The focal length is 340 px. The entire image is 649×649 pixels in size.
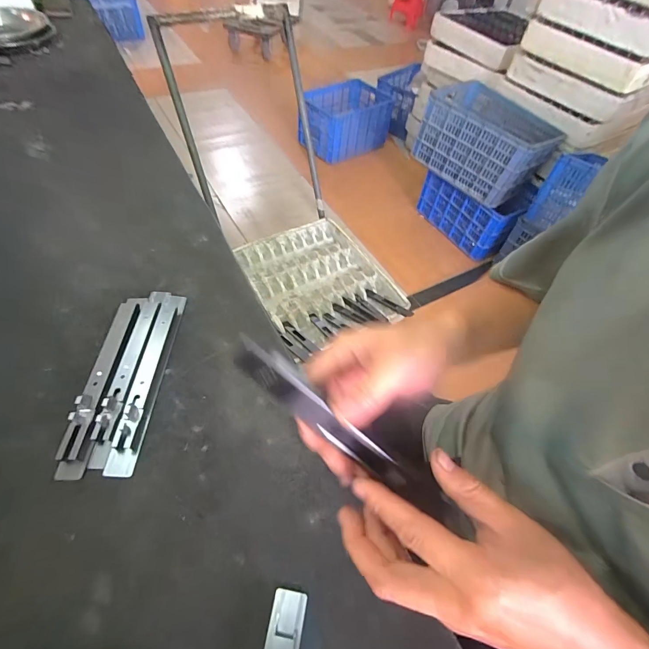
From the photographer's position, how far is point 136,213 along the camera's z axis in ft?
1.699

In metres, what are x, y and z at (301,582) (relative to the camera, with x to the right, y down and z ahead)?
(-0.019, 0.218, 0.280)

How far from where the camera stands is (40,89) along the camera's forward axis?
715 millimetres

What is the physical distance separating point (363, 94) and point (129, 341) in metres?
2.086

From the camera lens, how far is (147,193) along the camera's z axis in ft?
1.766

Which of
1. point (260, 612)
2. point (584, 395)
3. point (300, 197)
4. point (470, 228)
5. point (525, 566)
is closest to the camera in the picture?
point (525, 566)

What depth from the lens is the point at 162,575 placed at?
0.273 metres

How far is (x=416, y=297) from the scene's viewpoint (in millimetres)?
1416

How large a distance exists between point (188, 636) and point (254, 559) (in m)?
0.068

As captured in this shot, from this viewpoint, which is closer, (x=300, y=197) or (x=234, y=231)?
(x=234, y=231)

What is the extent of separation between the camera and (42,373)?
1.203 ft

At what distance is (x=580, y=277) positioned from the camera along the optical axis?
0.242 m

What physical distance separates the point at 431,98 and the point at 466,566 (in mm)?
1557

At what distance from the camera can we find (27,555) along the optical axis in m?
0.275

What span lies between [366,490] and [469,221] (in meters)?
1.496

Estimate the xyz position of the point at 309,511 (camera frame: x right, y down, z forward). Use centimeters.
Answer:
(-1.4, 17.5, 31.2)

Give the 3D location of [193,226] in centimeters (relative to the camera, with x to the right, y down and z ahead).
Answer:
(-19.7, -14.6, 51.7)

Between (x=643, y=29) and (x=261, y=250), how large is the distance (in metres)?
1.398

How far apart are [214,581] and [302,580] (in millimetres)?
73

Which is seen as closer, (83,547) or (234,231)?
(83,547)

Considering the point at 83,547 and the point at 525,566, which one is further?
the point at 83,547

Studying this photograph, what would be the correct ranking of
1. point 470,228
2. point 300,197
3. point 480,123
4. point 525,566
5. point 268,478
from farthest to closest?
point 300,197
point 470,228
point 480,123
point 268,478
point 525,566

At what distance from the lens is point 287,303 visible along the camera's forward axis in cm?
116.9
